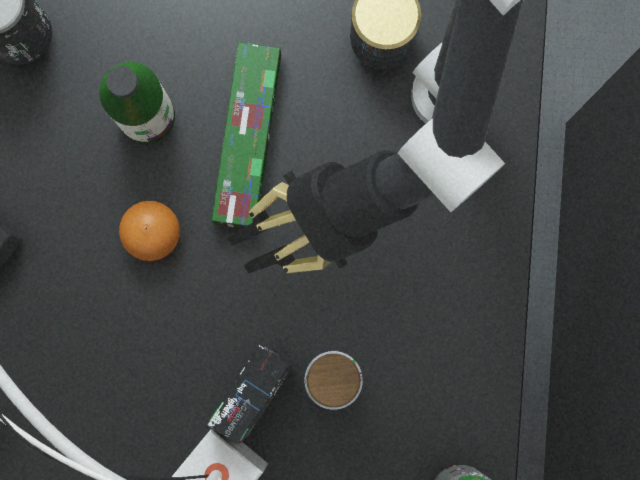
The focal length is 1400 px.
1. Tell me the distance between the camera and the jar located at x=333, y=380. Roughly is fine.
About 144 cm.
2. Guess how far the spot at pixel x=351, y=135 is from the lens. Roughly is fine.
About 159 cm.
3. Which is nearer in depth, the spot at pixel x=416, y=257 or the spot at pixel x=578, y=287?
The spot at pixel x=416, y=257.
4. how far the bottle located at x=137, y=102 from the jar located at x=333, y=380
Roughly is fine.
About 35 cm.
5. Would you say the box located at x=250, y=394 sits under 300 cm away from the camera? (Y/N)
Y.
